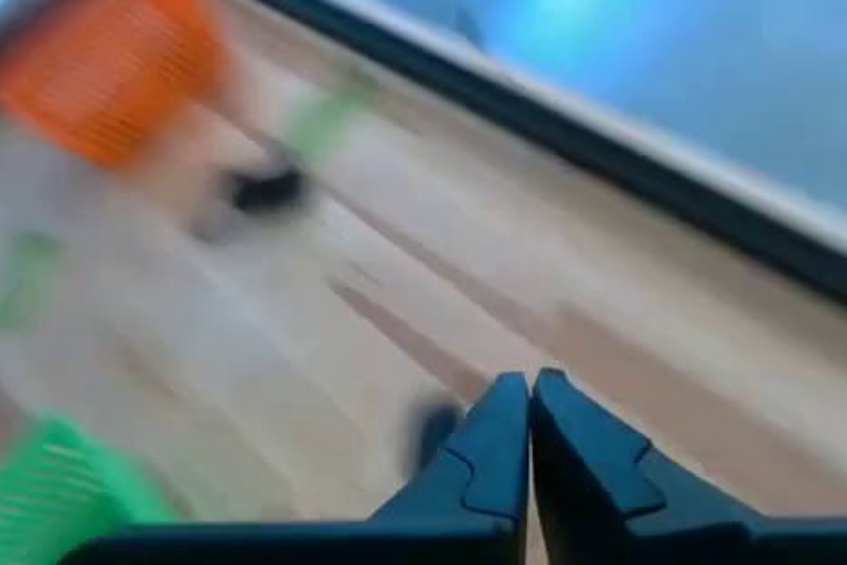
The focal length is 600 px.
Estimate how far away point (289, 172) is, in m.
0.37
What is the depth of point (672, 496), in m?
0.06
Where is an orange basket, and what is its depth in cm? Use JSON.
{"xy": [90, 68], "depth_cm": 46.5}
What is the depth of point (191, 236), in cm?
39.0
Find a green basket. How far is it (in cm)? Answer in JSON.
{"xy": [66, 492], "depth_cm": 31.0}
